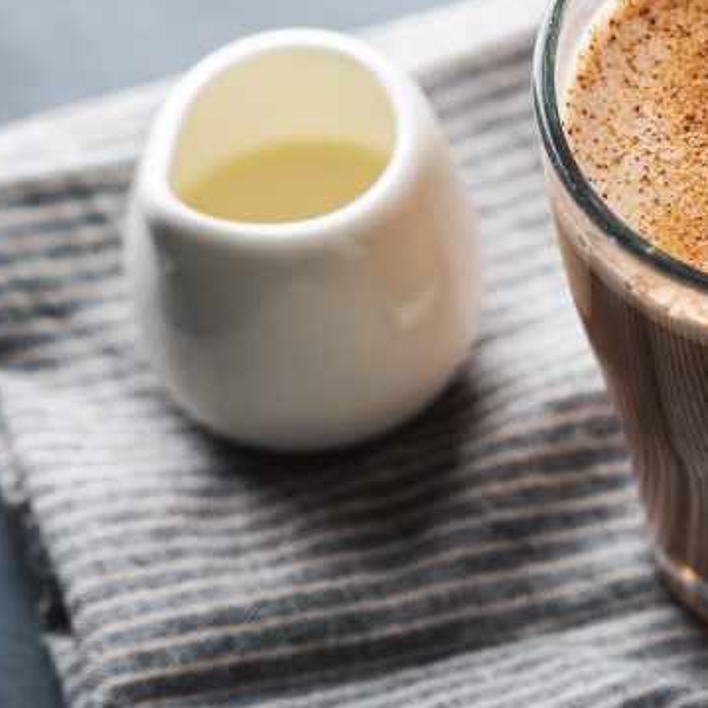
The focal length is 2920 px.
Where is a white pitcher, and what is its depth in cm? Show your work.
Pixel: (302, 279)
Endpoints: (283, 30), (318, 448)
Span in the image = √((318 − 283)² + (448 − 30)²) = 419 px
Physical span ≈ 7.3 cm
Distance = focal length × physical span ÷ span in the image = 2920 × 7.3 ÷ 419 = 50.9 cm
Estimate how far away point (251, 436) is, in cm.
52.6
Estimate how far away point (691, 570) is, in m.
0.517
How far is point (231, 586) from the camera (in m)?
0.516
